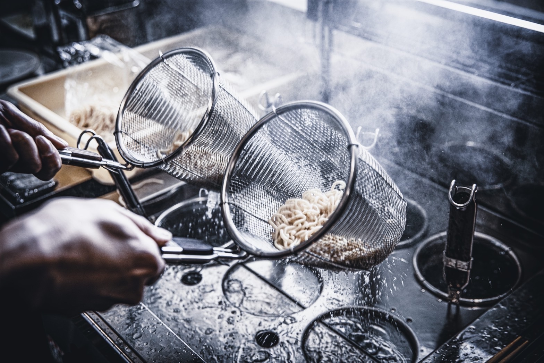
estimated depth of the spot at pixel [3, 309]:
514 mm
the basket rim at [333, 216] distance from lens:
621 mm
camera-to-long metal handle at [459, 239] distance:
739 mm
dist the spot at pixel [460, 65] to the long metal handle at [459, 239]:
246 mm
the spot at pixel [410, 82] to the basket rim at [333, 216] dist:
404 mm
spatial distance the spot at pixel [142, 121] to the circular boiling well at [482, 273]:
423 mm
